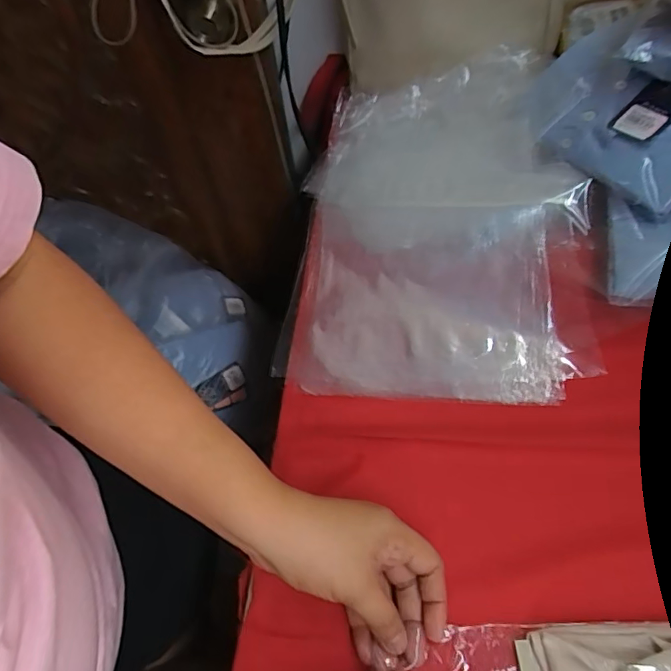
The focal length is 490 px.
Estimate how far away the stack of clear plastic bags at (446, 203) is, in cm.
51.8
